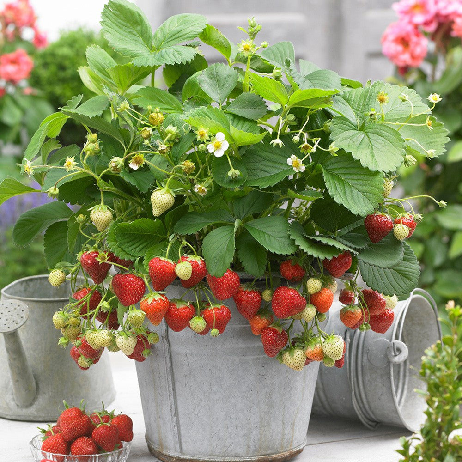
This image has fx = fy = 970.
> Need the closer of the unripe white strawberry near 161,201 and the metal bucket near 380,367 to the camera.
the unripe white strawberry
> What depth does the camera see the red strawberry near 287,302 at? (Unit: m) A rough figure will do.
about 0.99m
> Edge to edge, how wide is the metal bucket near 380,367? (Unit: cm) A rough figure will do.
about 18cm
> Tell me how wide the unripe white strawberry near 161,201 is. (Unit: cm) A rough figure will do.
about 2cm
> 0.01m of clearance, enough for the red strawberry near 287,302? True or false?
false
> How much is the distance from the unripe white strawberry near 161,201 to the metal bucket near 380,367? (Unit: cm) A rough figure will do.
about 38cm
